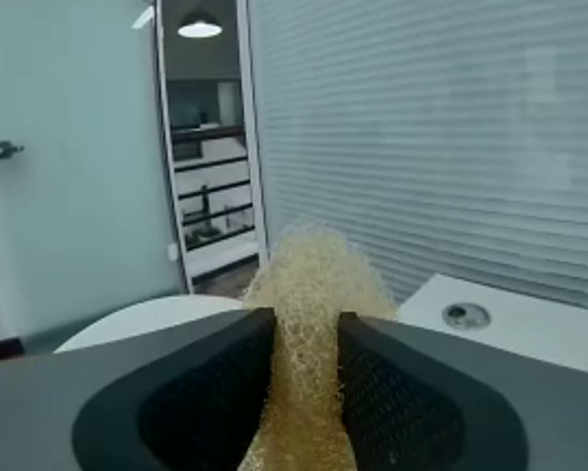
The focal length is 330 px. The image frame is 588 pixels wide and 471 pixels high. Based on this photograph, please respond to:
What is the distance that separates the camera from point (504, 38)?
0.37 meters

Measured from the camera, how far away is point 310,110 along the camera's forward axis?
2.353 feet

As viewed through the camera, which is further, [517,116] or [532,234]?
[532,234]

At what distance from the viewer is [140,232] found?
1.66 m

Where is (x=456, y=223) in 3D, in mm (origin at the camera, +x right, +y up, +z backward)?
(283, 11, -545)

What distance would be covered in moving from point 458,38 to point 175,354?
1.831ft

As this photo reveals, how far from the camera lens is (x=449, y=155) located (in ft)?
1.67

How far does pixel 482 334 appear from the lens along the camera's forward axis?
390 mm

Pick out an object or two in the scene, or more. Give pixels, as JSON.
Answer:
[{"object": "tan mesh scrubber", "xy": [299, 395]}]

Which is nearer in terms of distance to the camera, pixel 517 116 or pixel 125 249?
pixel 517 116

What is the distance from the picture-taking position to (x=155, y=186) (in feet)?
5.43

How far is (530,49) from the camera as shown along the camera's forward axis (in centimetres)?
34.9

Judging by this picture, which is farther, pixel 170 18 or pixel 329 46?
pixel 170 18

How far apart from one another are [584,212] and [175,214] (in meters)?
1.74

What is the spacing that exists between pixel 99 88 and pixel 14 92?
0.39m

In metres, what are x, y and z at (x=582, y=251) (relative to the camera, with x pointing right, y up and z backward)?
(0.422, -0.050, -0.399)

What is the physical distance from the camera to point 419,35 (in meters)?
0.47

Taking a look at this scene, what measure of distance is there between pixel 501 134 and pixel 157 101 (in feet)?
5.25
